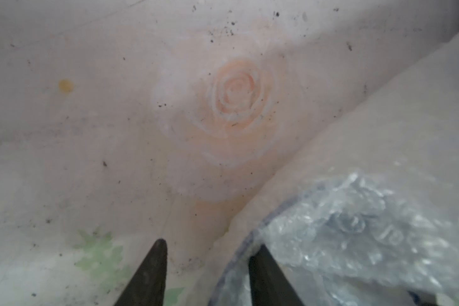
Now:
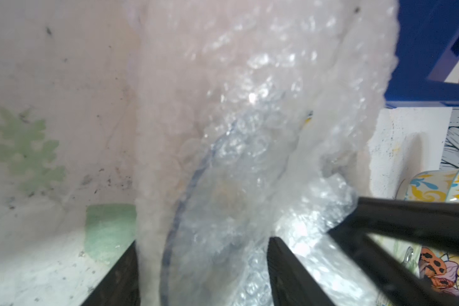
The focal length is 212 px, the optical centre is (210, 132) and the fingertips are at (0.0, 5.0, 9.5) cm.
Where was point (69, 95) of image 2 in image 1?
[125, 208]
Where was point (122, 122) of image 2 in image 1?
[170, 219]
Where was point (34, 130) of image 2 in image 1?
[105, 242]
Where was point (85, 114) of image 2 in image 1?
[139, 219]
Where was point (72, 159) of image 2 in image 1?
[134, 257]
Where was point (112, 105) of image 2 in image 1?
[160, 207]
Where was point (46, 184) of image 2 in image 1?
[118, 281]
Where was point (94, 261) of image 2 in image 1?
out of view
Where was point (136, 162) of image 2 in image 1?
[186, 250]
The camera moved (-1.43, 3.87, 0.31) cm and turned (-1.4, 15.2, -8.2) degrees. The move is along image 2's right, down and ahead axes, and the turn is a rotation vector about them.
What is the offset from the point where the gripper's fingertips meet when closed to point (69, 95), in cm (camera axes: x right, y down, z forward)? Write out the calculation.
Same point in image 1: (125, 208)
Lens distortion: small
Corrected for the turn = (125, 208) rotated by (1.4, -15.2, 8.2) degrees = (39, 195)
Disparity in y = 195 − 95 = 100 px
Pixels from centre = 195 − 132 = 63 px
Depth = (focal length × move down − pixels from centre × move ahead) ÷ disparity = (212 × 3.87 − 63 × 0.31) ÷ 100 = (820.44 − 19.53) ÷ 100 = 800.91 ÷ 100 = 8.0 cm
Right of the camera = (x − centre x) × depth ÷ focal length = (69 − 210) × 8.0 ÷ 212 = -5.3 cm
Down from the camera = (y − centre y) × depth ÷ focal length = (95 − 132) × 8.0 ÷ 212 = -1.4 cm
From the fingertips = (right, down, depth) − fingertips = (-5.3, -1.4, 8.0) − (0.0, 5.0, 9.5) = (-5.3, -6.4, -1.5) cm
Between the fingers? no
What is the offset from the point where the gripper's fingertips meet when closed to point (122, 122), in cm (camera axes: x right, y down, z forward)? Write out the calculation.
Same point in image 1: (170, 219)
Lens distortion: small
Corrected for the turn = (170, 219) rotated by (1.4, -15.2, 8.2) degrees = (95, 210)
Disparity in y = 210 − 122 = 88 px
Pixels from centre = 210 − 132 = 78 px
Depth = (focal length × move down − pixels from centre × move ahead) ÷ disparity = (212 × 3.87 − 78 × 0.31) ÷ 88 = (820.44 − 24.18) ÷ 88 = 796.26 ÷ 88 = 9.0 cm
Right of the camera = (x − centre x) × depth ÷ focal length = (122 − 210) × 9.0 ÷ 212 = -3.7 cm
Down from the camera = (y − centre y) × depth ÷ focal length = (122 − 132) × 9.0 ÷ 212 = -0.4 cm
From the fingertips = (right, down, depth) − fingertips = (-3.7, -0.4, 9.0) − (0.0, 5.0, 9.5) = (-3.7, -5.4, -0.5) cm
Between the fingers? no
